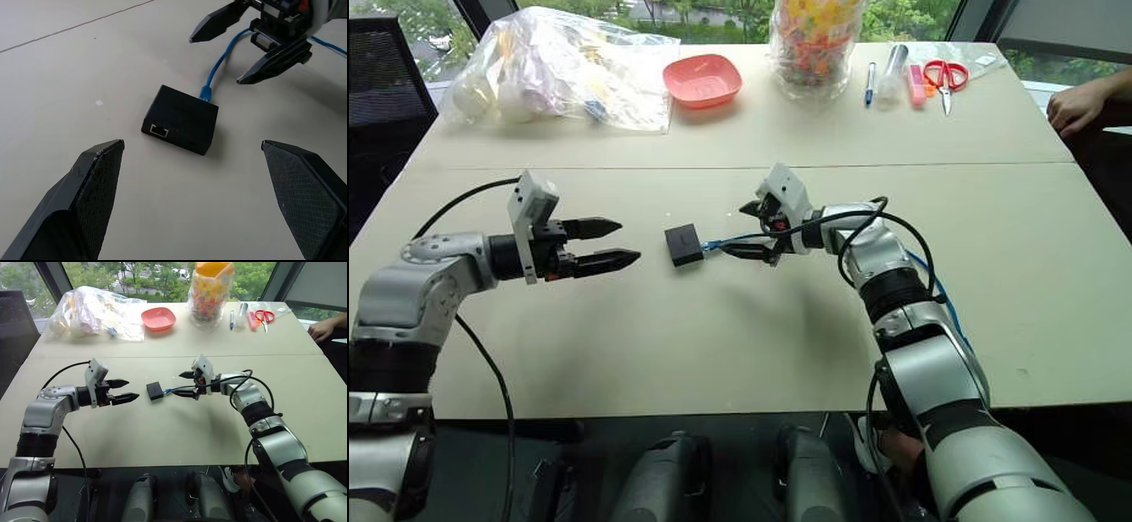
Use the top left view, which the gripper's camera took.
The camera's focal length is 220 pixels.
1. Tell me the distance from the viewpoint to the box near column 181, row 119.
18.0 centimetres
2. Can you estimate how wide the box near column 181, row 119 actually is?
5.7 centimetres
